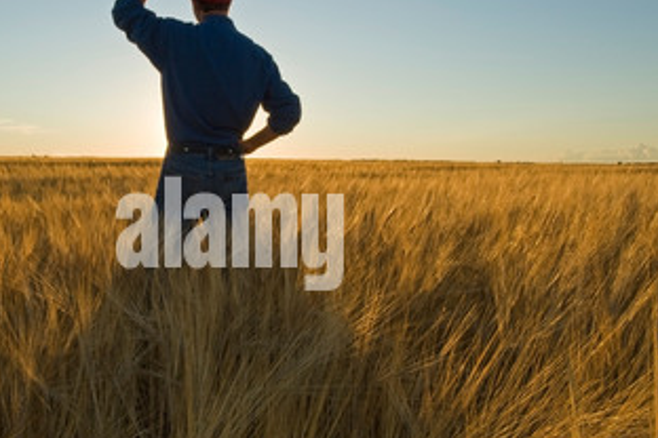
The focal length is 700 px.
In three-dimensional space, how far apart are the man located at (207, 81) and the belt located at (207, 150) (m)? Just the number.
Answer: 0.27
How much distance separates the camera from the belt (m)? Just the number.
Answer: 2.76
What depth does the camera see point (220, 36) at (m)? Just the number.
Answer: 2.65
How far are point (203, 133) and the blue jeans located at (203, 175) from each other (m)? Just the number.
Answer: 0.17
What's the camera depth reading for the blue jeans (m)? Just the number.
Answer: 2.75
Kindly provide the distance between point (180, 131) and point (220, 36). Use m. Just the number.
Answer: 0.40
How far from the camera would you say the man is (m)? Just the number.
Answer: 2.69
